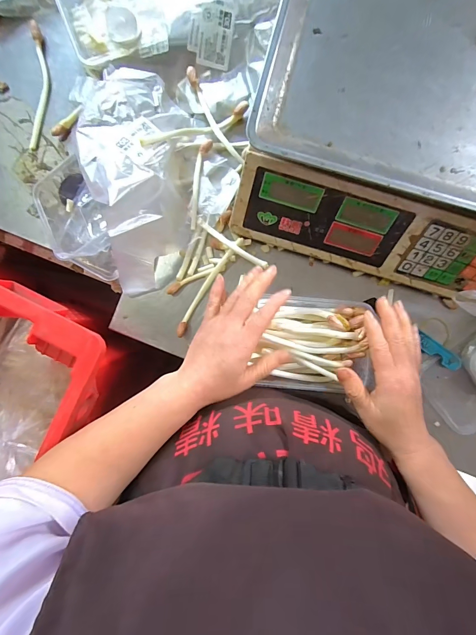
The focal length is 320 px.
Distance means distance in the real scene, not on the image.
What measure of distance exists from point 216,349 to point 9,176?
15.65 inches

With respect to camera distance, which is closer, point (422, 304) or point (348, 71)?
point (348, 71)

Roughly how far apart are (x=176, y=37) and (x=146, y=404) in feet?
1.415

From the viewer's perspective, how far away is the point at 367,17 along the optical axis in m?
0.321

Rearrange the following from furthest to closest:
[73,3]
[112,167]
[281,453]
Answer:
1. [73,3]
2. [112,167]
3. [281,453]

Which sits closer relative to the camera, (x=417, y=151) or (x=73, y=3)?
(x=417, y=151)

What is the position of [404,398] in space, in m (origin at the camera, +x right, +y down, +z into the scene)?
(0.173, 0.084, 0.333)

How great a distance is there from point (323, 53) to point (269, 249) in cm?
20.9

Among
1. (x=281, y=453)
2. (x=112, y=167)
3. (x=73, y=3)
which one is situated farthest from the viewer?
(x=73, y=3)

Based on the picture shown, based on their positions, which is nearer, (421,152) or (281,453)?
(281,453)

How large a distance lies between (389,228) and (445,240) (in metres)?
0.067

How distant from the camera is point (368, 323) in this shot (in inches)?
14.00

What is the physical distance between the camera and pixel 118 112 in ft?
1.168

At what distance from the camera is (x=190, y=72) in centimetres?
40.0

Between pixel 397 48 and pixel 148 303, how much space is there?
39.6cm

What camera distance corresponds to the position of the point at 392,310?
1.201ft

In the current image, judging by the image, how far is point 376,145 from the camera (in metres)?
0.323

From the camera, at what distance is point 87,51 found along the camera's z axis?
15.94 inches

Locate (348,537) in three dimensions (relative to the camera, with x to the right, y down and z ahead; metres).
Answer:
(0.063, 0.127, 0.185)

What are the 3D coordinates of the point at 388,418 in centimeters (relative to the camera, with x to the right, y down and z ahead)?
(15.8, 10.6, 33.6)

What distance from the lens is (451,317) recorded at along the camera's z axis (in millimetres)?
443

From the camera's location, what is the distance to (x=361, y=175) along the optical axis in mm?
313

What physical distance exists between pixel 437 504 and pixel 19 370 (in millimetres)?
626
